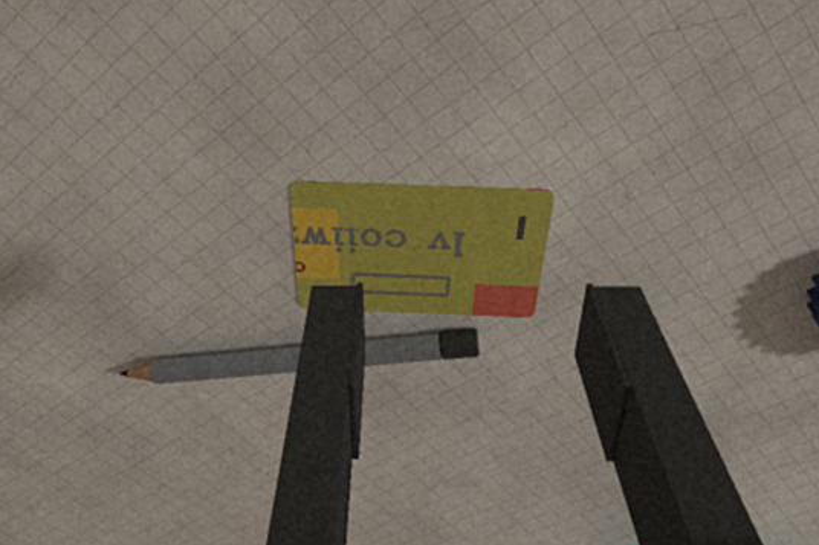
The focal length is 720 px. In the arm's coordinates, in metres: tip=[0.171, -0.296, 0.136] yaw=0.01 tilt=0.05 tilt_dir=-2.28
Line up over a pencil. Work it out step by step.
Pencil: pixel (288, 354)
Going straight down, the gripper lands at: (454, 82)
Error right in the picture ~ -0.058 m
Error up in the picture ~ -0.105 m
Picture right, in the arm's axes = (cos(yaw), sin(yaw)) = (cos(0.01), sin(0.01)) = (1.000, 0.010)
Picture up, in the arm's axes = (-sin(yaw), cos(yaw)) = (-0.010, 1.000)
Move = error right * picture right + error up * picture up = -0.058 * (1.000, 0.010) + (-0.105) * (-0.010, 1.000) = (-0.057, -0.106) m
New position = tip + move = (0.171, -0.296) + (-0.057, -0.106) = (0.114, -0.402) m
Length of the move = sqrt((-0.057)**2 + (-0.106)**2) = 0.120 m
Lined up to begin with (within 0.02 m)? 0.120 >= 0.02, so no
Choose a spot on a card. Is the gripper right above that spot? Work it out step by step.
Card: pixel (424, 245)
Going straight down, the gripper lands at: (454, 82)
Error right in the picture ~ -0.008 m
Error up in the picture ~ -0.058 m
Picture right, in the arm's axes = (cos(yaw), sin(yaw)) = (cos(0.01), sin(0.01)) = (1.000, 0.010)
Picture up, in the arm's axes = (-sin(yaw), cos(yaw)) = (-0.010, 1.000)
Move = error right * picture right + error up * picture up = -0.008 * (1.000, 0.010) + (-0.058) * (-0.010, 1.000) = (-0.007, -0.058) m
New position = tip + move = (0.171, -0.296) + (-0.007, -0.058) = (0.164, -0.354) m
Length of the move = sqrt((-0.007)**2 + (-0.058)**2) = 0.058 m
Lined up (within 0.02 m)? 0.058 >= 0.02, so no
